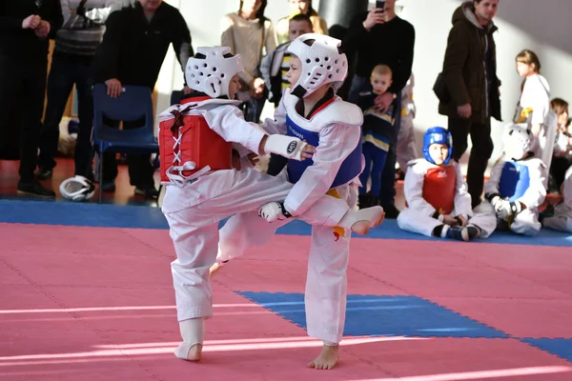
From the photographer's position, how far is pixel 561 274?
1402 cm

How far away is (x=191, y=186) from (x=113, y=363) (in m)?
0.80

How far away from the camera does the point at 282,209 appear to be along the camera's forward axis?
25.8 feet

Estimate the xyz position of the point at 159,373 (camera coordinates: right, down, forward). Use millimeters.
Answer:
(-500, 726, 7535)

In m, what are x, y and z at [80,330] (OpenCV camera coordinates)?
(-0.93, 0.63, 8.66)

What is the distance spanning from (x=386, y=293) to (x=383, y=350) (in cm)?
260

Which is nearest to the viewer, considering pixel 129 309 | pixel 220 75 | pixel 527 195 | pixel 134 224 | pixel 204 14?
pixel 220 75

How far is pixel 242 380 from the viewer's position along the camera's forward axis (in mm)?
7602

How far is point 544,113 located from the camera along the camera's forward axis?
1987cm

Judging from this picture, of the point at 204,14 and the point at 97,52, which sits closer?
the point at 97,52

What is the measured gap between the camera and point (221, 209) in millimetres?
7969

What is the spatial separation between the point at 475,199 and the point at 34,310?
10141 millimetres

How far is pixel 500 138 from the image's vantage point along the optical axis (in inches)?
1129

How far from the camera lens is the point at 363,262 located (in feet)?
43.9

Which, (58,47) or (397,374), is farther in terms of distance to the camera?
(58,47)

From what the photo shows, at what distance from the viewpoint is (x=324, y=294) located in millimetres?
8117

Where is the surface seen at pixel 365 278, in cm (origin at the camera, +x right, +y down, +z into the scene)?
(52, 57, 1236)

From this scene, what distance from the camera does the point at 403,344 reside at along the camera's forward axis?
931 centimetres

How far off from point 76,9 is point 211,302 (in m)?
9.57

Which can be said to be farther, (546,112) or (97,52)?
(546,112)

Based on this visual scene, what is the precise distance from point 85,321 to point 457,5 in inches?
755

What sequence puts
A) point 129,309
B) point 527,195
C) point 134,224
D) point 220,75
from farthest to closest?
point 527,195, point 134,224, point 129,309, point 220,75

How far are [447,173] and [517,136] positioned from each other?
1517 millimetres
